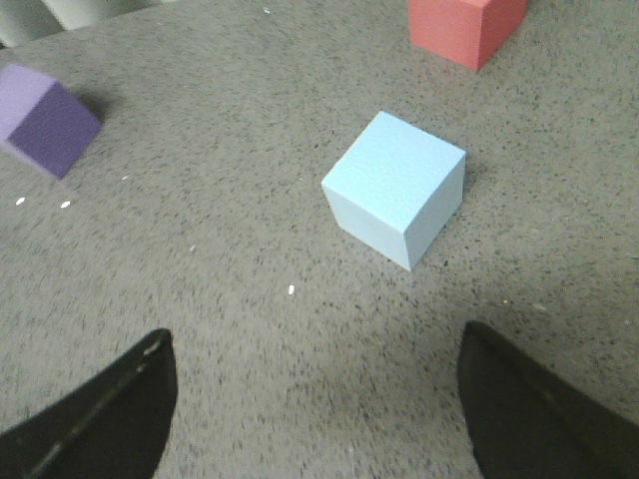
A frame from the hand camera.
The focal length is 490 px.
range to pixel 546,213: 31.2 cm
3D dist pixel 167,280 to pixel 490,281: 22.0 cm
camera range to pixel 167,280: 35.4 cm
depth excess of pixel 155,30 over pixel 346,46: 6.5 cm
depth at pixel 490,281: 30.2 cm
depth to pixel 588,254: 29.6 cm
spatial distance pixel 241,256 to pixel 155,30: 26.7 cm
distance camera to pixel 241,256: 34.9 cm
